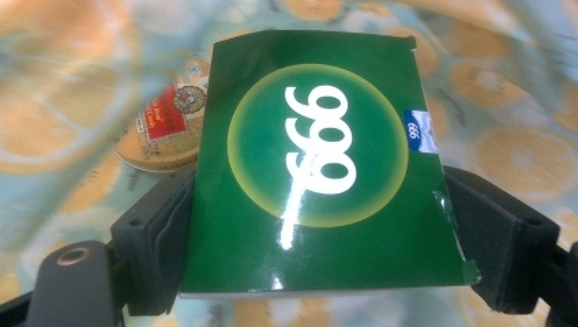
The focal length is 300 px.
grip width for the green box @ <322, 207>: 6.3 centimetres
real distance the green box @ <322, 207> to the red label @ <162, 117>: 13.4 centimetres
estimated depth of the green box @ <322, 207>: 7.1 centimetres
